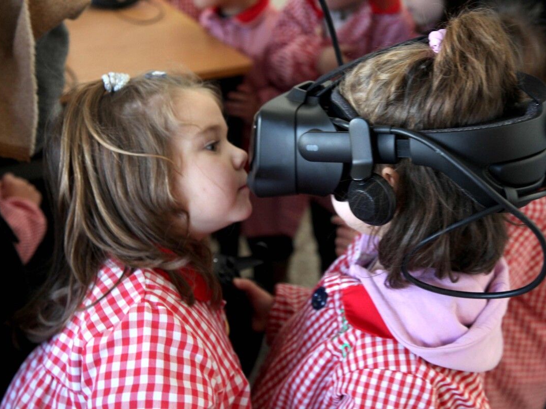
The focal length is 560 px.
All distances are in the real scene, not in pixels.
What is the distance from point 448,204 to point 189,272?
397 mm

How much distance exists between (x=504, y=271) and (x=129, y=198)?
1.86ft

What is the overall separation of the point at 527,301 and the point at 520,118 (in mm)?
600

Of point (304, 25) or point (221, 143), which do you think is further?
point (304, 25)

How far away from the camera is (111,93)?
88 centimetres

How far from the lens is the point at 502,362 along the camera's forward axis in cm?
104

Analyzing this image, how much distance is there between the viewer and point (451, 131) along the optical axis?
594mm

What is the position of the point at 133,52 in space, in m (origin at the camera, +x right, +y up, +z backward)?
(-0.37, 0.41, -1.50)

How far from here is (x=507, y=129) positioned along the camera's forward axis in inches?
23.3

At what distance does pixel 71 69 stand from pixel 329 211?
77 centimetres

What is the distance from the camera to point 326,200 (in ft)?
4.99

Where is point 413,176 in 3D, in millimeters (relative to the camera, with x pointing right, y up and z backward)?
(168, 33, -675)

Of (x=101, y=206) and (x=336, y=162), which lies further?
(x=101, y=206)

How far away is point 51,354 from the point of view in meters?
0.83

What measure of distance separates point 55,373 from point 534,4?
1031 millimetres

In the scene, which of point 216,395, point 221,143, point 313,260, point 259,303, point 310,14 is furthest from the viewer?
point 313,260

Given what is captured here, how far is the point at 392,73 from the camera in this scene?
674 millimetres

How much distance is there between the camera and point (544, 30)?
1016 millimetres

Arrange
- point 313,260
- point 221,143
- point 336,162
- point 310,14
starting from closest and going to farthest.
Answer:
point 336,162 → point 221,143 → point 310,14 → point 313,260

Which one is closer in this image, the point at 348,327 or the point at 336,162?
the point at 336,162

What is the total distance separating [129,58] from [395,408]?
3.66ft

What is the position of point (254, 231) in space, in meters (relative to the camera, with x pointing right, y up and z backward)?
(-0.06, -0.08, -1.74)

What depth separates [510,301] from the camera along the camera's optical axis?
109 centimetres
